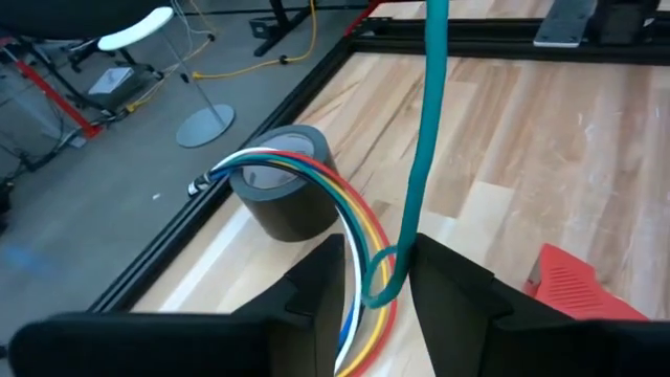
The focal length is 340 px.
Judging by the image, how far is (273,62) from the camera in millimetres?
2559

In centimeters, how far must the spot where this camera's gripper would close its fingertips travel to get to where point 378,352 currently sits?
19.6

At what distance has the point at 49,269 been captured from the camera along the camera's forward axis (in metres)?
1.707

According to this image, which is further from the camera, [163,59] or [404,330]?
[163,59]

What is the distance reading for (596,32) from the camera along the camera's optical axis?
41.0 centimetres

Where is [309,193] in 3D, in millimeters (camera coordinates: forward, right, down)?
(319, -27, 1)

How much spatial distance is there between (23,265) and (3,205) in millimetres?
754

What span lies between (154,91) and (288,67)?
1.238 m

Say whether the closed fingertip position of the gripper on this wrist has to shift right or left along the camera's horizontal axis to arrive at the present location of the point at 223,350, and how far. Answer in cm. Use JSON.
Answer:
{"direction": "left", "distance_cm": 2.2}

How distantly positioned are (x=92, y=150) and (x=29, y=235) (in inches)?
28.85

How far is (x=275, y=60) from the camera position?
2.574 m

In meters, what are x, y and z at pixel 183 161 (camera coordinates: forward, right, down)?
(2.010, -0.919, -0.180)

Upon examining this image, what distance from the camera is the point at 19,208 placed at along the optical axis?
217.5 cm

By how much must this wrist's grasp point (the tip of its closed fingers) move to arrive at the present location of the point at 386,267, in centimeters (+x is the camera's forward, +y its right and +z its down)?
(17.6, 3.1, 4.5)

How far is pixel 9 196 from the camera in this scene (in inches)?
91.44

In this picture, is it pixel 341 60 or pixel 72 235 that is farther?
pixel 72 235

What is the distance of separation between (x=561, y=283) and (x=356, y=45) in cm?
50.1

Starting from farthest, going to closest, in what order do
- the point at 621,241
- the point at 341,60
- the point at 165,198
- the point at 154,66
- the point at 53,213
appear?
the point at 154,66
the point at 53,213
the point at 165,198
the point at 341,60
the point at 621,241

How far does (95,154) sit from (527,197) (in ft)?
9.278

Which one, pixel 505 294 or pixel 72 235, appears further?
pixel 72 235

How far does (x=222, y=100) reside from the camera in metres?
2.392

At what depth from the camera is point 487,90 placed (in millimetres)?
437

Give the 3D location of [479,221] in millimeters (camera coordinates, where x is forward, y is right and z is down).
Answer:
(322, 135, 28)

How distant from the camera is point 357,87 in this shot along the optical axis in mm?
522

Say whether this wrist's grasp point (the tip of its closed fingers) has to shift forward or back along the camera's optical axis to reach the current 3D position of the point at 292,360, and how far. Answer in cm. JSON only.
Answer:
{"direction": "back", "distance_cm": 6.5}

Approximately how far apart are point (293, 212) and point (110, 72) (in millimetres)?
3387

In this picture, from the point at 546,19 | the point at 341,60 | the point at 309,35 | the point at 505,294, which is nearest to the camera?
the point at 505,294
